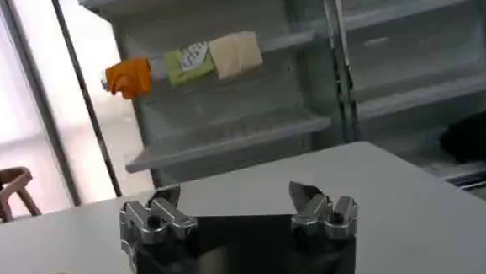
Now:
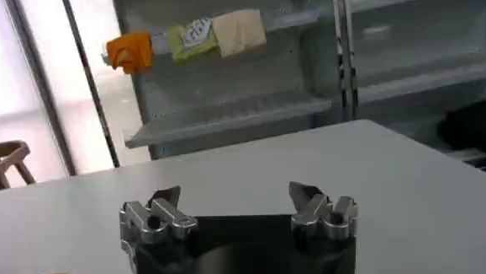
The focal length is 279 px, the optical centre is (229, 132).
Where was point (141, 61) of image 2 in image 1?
[140, 86]
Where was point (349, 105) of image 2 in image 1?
[348, 121]
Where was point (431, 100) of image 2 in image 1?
[433, 112]
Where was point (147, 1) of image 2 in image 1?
[145, 26]
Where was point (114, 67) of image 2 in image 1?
[113, 93]
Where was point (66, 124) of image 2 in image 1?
[68, 149]
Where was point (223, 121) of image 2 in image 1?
[223, 143]
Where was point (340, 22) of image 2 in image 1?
[335, 41]
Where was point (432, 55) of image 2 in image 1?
[430, 67]
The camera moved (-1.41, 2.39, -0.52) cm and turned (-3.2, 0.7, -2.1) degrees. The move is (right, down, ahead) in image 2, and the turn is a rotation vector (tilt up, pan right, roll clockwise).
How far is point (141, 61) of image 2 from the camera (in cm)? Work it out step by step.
In image 1: (140, 86)
Lens distortion: small
With the camera's turn undone = (140, 86) rotated by (3.2, -0.7, 2.1) degrees = (137, 66)
Shift in y = 66 - 61 = 5 px, too small to triangulate
Depth by eye ≈ 111.5 cm
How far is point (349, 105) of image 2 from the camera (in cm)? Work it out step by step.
In image 1: (348, 121)
Lens distortion: small
With the camera's turn undone = (348, 121) rotated by (3.2, -0.7, 2.1) degrees = (345, 110)
Shift in y = 110 - 105 = 5 px, too small to triangulate
Depth by eye ≈ 107.1 cm
